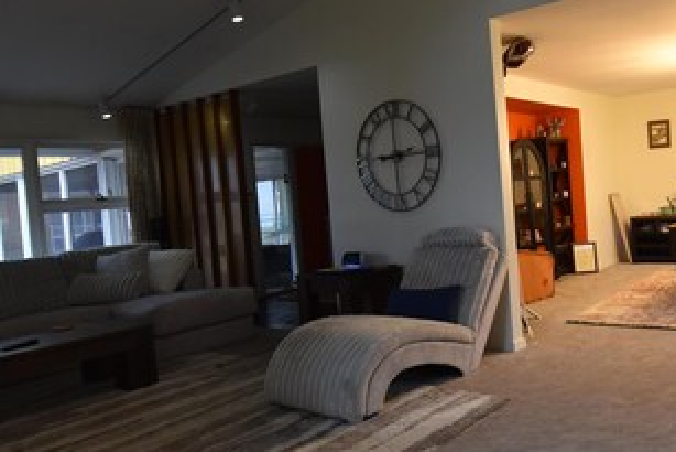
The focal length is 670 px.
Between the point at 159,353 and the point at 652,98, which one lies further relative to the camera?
the point at 652,98

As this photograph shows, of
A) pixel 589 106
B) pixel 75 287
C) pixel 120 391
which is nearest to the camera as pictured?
pixel 120 391

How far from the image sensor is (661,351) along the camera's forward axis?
4095mm

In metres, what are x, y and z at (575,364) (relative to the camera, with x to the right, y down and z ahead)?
(1.51, 0.88, 4.07)

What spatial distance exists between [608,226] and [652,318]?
3.59 metres

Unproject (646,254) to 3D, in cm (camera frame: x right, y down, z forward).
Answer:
(396, 37, 813)

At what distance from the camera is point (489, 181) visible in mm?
4683

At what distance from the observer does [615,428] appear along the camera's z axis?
2.97m

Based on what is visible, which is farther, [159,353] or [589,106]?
[589,106]

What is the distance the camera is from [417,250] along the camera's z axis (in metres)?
4.92

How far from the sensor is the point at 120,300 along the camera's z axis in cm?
589

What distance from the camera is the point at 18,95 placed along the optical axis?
6874mm

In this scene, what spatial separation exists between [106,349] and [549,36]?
3820mm

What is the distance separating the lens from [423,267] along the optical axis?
4.73 metres

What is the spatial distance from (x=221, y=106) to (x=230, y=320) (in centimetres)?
215

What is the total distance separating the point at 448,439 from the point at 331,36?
3669mm

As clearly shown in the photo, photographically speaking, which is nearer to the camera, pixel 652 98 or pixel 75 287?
pixel 75 287

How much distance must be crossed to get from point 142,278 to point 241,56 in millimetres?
2208

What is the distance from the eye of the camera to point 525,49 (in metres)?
5.14

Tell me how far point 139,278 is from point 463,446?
3.69 metres

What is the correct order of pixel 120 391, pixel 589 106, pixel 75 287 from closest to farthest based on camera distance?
pixel 120 391
pixel 75 287
pixel 589 106

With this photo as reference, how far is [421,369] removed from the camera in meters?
4.39

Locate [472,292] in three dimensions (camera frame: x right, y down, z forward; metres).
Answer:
(0.89, 0.43, 4.32)
